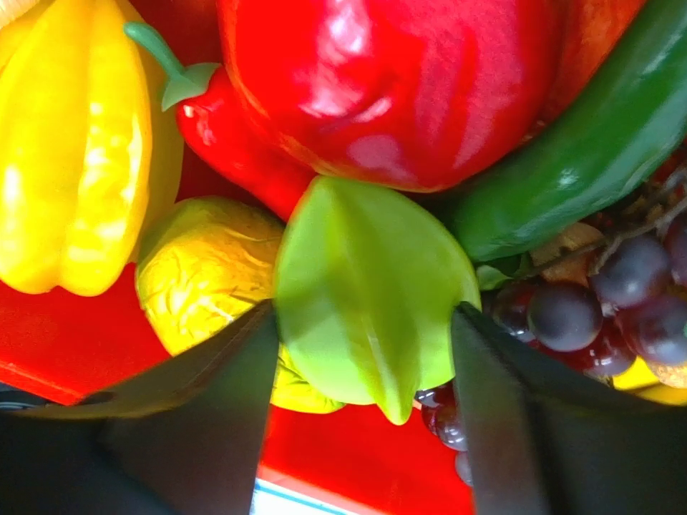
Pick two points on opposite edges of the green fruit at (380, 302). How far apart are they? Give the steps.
Physical size ≈ 5.1 cm
Opposite edges: (274, 288), (452, 312)
Size in the image = √((452 − 274)² + (312 − 288)²) = 180 px
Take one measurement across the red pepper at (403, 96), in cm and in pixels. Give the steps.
Physical size ≈ 6.4 cm
Opposite edges: (239, 96), (543, 96)
Size in the image = 543 − 239 = 304 px
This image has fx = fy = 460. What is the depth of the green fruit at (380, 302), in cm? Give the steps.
Depth = focal length × physical size / size in the image = 460 × 5.1 / 180 = 13.0 cm
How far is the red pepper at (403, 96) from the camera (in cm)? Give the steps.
Depth = focal length × physical size / size in the image = 460 × 6.4 / 304 = 9.7 cm
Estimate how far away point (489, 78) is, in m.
0.09
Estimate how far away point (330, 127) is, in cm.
9.5
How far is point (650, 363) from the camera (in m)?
0.12
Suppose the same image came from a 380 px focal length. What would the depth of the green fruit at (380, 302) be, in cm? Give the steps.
Depth = focal length × physical size / size in the image = 380 × 5.1 / 180 = 10.8 cm
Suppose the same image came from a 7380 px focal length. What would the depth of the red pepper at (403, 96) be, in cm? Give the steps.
Depth = focal length × physical size / size in the image = 7380 × 6.4 / 304 = 155.4 cm
